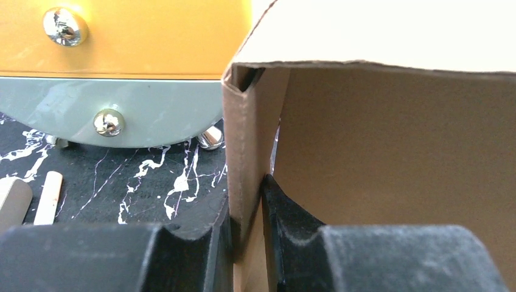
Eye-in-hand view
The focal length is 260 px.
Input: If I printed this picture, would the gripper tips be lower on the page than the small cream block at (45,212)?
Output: No.
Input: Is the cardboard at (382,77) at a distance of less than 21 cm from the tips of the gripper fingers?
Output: yes
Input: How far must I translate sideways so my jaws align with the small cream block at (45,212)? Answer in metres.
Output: It's 0.166 m left.
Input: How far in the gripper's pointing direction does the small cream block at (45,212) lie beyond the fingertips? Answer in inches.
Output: 0.5 in forward.
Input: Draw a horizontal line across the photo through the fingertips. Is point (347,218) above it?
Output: No.
